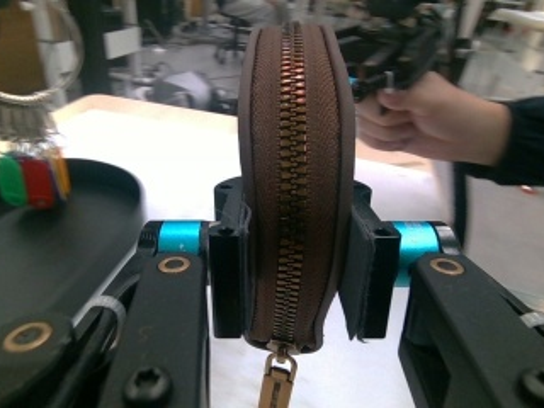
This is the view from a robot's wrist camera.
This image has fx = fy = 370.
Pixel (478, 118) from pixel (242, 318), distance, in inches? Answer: 11.9in
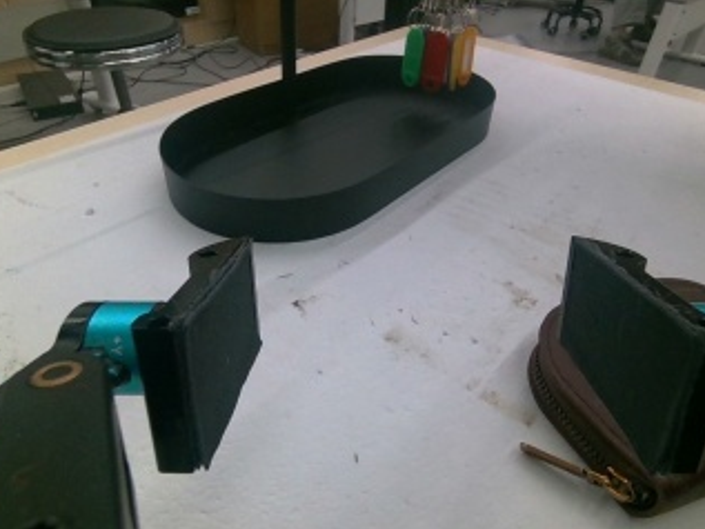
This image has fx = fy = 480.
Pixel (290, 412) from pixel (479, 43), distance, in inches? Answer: 23.0in
